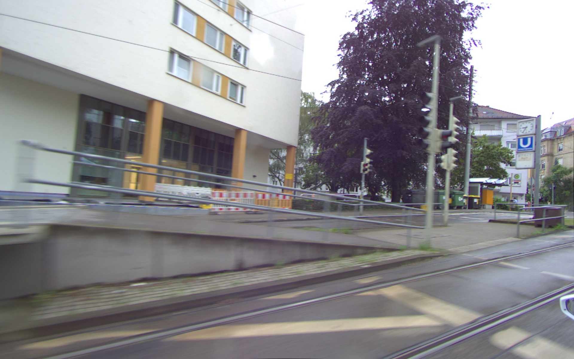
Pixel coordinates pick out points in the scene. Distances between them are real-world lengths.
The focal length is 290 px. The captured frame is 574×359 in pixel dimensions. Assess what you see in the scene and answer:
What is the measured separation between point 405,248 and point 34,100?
1720 cm

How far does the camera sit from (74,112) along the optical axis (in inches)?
599

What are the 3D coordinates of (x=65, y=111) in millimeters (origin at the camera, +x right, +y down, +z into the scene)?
(-11313, -3412, 14904)

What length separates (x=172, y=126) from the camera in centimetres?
1984

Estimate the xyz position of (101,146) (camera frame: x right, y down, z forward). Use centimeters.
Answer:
(-1039, -185, 1626)

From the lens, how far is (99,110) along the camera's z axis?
17.3 m

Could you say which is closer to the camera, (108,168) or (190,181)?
(108,168)

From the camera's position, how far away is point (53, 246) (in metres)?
3.87

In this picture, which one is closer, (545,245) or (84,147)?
(545,245)

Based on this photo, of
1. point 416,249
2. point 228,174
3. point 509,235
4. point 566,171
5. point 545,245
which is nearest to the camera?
point 416,249

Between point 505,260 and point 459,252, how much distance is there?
1003 millimetres

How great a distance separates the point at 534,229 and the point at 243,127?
1701 centimetres

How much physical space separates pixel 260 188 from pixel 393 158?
1208 centimetres

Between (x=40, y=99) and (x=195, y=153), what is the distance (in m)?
9.07

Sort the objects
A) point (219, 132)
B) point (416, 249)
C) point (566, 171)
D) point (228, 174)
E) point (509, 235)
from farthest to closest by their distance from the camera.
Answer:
point (566, 171), point (228, 174), point (219, 132), point (509, 235), point (416, 249)

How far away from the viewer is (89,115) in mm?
18471

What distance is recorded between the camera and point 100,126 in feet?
63.1

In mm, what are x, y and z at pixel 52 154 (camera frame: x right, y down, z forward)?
(-11692, -1293, 14538)

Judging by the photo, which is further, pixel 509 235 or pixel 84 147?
pixel 84 147

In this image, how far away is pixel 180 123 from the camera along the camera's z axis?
18781 mm

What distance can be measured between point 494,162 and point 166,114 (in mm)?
41641

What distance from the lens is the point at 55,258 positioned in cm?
354

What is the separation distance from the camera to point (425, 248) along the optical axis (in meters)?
7.24
